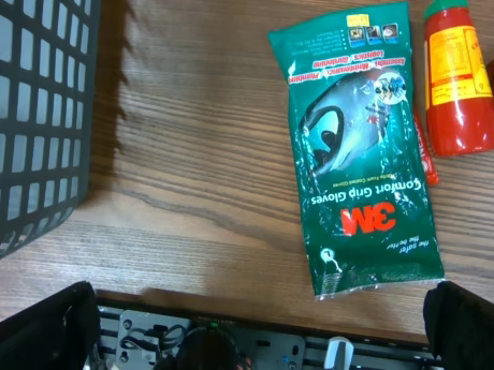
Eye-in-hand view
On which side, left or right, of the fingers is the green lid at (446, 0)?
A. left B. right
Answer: B.
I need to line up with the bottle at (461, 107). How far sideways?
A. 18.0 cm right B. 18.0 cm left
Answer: A.
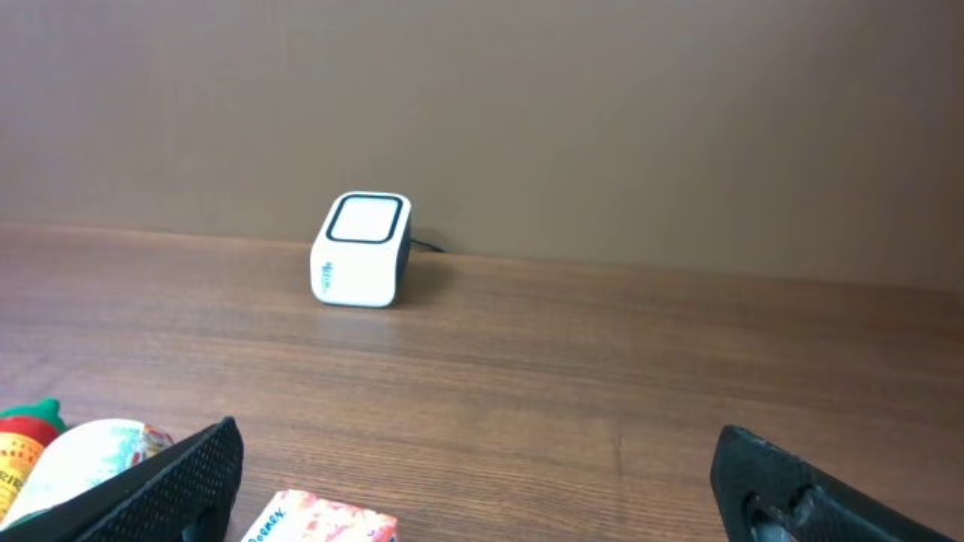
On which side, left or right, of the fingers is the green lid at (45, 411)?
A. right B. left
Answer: B.
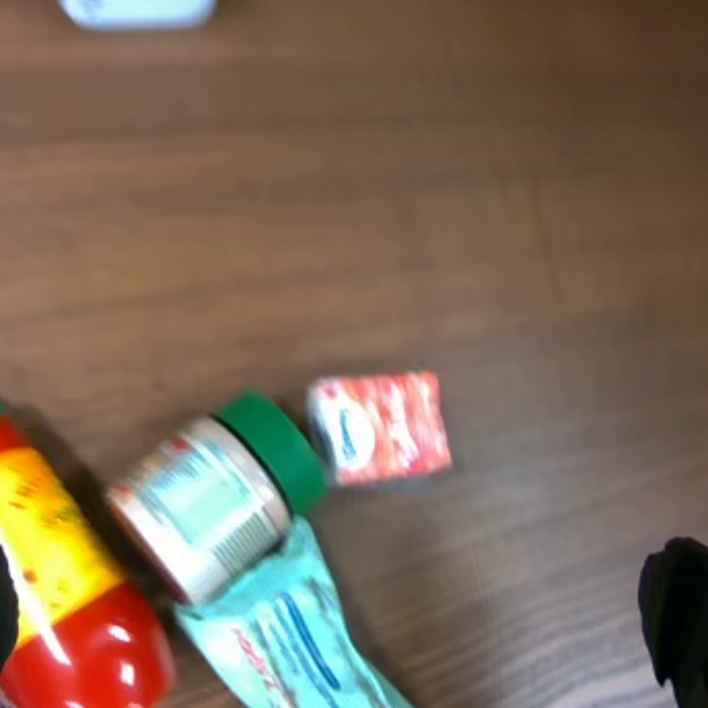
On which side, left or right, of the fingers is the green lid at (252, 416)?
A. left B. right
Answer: A.
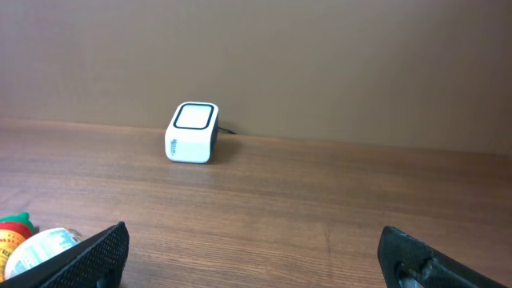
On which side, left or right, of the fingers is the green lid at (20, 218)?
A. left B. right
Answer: A.
